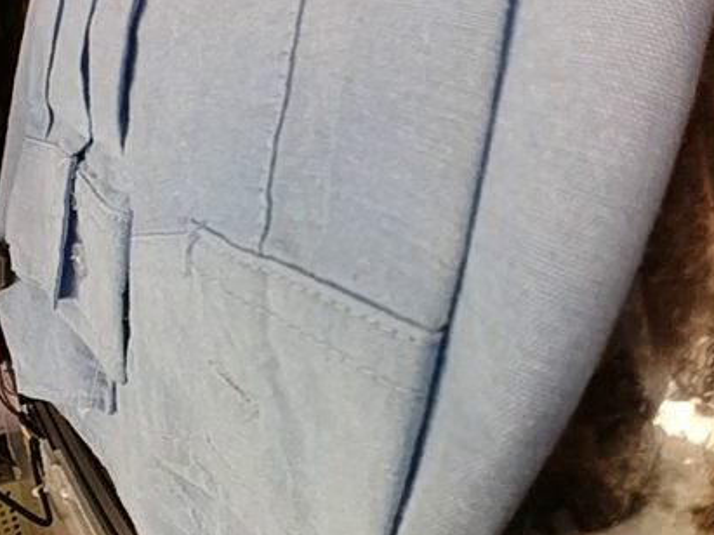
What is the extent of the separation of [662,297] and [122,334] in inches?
5.63

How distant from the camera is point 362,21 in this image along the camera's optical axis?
0.246 feet

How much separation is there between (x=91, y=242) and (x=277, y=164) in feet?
0.341

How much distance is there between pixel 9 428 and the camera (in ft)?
2.024

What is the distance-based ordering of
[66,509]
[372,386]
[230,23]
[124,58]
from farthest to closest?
[66,509], [124,58], [230,23], [372,386]

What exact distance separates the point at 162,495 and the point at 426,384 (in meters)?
0.110

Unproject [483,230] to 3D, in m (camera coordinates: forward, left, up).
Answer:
(0.061, -0.013, 0.004)

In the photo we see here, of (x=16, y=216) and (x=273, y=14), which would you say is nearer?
(x=273, y=14)

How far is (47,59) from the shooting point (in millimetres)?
197

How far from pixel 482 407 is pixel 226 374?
0.062m

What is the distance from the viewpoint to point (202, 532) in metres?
0.130

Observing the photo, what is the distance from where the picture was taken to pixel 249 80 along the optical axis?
97 millimetres

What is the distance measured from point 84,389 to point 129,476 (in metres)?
0.041

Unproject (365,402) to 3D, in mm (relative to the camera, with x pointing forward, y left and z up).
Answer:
(78, -1, -18)

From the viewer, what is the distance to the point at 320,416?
8.6 cm

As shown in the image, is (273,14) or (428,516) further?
(273,14)

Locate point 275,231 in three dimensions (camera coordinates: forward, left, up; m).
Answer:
(0.093, 0.013, 0.006)

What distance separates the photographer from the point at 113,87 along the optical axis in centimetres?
14.4

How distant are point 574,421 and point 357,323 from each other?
31mm

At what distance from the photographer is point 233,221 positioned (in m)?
0.103

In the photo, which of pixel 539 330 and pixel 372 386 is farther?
pixel 372 386

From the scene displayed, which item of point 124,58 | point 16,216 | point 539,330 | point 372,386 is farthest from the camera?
point 16,216

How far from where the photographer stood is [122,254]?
5.97 inches
